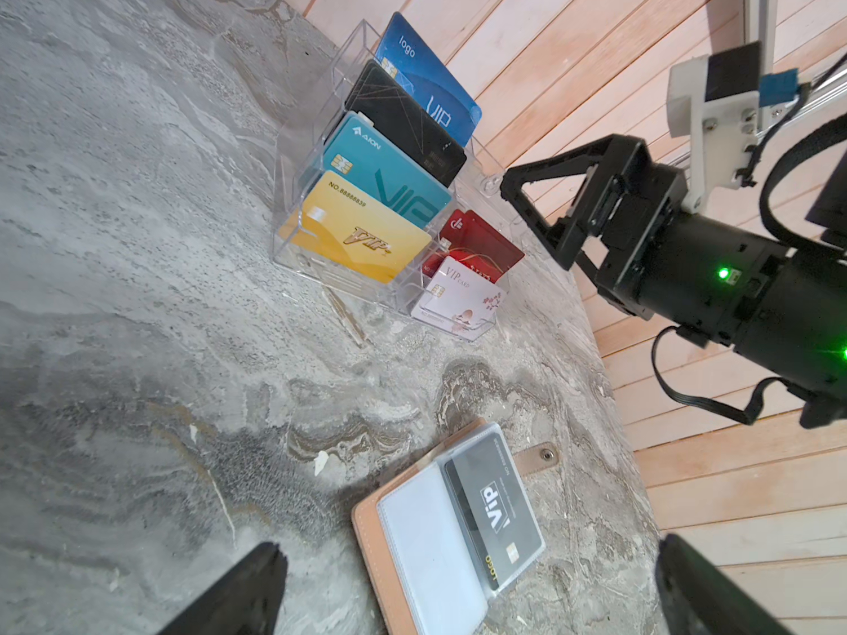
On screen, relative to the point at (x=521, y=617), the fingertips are higher.
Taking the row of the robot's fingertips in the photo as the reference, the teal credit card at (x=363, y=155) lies above it.
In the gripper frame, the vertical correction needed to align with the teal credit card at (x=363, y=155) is 79 millimeters up.
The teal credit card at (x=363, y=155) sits 205 millimeters from the gripper's fingertips.
